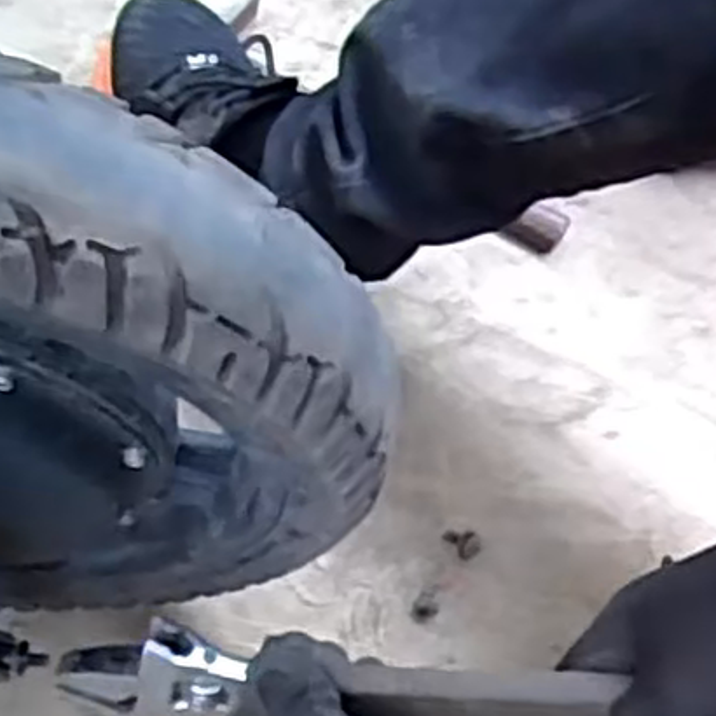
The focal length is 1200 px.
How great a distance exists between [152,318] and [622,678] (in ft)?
0.705

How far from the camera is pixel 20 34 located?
2.599 ft

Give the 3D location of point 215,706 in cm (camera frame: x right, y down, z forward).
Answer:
(-5.4, 13.2, 45.1)

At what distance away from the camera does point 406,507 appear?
2.060 ft

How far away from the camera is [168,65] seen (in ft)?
2.194

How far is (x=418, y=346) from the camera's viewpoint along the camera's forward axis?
69.3 cm

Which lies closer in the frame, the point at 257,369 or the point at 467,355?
the point at 257,369

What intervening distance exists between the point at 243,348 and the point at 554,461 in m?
0.381

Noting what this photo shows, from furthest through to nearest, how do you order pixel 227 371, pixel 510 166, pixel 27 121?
1. pixel 510 166
2. pixel 227 371
3. pixel 27 121

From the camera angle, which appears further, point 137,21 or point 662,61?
point 137,21

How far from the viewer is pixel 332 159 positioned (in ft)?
1.810

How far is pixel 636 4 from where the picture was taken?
459 mm

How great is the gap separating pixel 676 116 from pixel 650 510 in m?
0.240

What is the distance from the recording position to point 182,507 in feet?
1.549

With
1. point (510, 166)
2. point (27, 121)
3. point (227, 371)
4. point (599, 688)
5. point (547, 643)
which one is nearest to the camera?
point (27, 121)

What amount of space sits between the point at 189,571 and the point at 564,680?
0.170 meters

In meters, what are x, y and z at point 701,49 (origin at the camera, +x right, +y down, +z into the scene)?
(0.127, -0.114, 0.456)

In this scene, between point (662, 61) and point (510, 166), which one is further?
point (510, 166)

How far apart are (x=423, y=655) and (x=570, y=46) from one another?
293mm

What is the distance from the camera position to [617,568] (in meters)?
0.620

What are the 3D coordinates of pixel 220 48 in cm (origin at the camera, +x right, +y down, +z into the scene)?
(-7.9, -17.7, 68.7)

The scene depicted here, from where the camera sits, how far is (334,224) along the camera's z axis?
21.86 inches

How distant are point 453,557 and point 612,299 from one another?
0.203 metres
